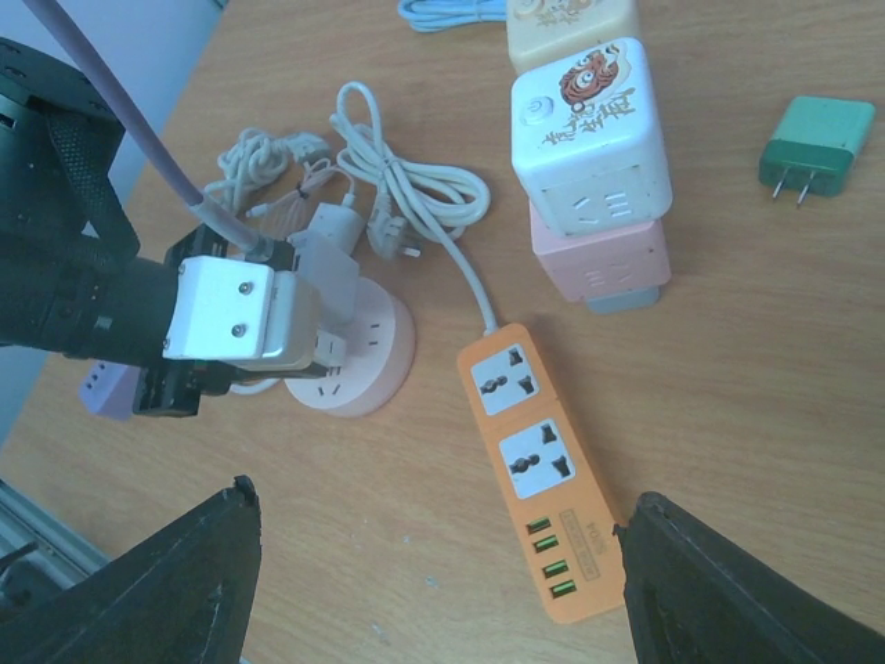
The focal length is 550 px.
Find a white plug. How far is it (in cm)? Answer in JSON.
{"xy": [591, 169], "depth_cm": 21.3}
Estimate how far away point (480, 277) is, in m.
0.385
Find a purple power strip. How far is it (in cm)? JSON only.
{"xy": [108, 383], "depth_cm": 49.7}
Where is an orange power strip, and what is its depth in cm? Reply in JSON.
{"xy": [560, 512], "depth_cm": 27.3}
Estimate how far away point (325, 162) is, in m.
0.490
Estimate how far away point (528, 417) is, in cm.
30.0
